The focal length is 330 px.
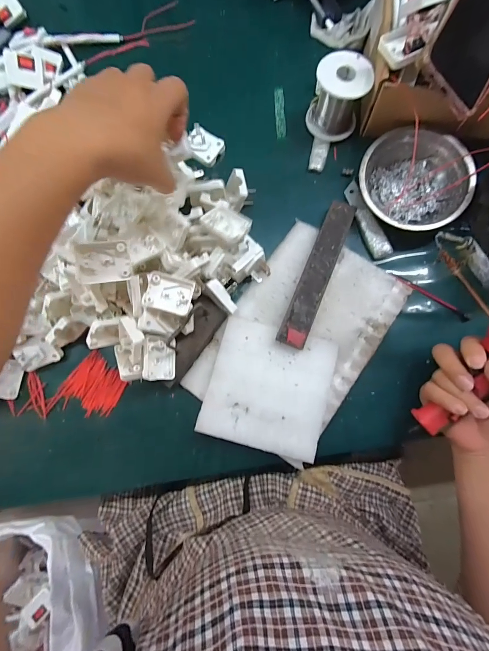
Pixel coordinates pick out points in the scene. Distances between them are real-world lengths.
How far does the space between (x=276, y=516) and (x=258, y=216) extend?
35.1 cm

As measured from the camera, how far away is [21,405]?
41.2 cm

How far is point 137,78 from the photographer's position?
0.875 ft

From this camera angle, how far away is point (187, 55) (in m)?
0.462

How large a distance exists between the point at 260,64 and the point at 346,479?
589 mm

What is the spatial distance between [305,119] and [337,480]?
490 mm

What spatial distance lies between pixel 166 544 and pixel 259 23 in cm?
71.1

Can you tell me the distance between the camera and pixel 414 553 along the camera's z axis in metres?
0.426

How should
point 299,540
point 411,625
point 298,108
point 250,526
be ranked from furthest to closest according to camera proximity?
point 298,108 > point 250,526 > point 299,540 > point 411,625

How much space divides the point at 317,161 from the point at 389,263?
163mm

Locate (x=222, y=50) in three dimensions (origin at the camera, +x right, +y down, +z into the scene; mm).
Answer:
(-31, -392, 466)

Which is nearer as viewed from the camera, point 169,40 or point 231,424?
point 231,424

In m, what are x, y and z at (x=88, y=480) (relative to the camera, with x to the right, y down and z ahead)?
(-0.192, 0.191, 0.402)

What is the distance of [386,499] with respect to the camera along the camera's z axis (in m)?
0.460

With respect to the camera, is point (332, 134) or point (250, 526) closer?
point (250, 526)

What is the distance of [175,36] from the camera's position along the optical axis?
463 mm

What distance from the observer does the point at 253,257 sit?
38.3 centimetres

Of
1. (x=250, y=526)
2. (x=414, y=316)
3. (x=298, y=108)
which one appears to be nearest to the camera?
(x=250, y=526)

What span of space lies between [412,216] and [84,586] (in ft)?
2.198

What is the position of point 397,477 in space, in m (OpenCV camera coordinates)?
(0.217, 0.215, 0.463)

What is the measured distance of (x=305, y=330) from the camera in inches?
14.21

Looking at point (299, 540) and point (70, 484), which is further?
point (70, 484)

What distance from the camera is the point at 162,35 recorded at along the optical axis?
1.517 ft
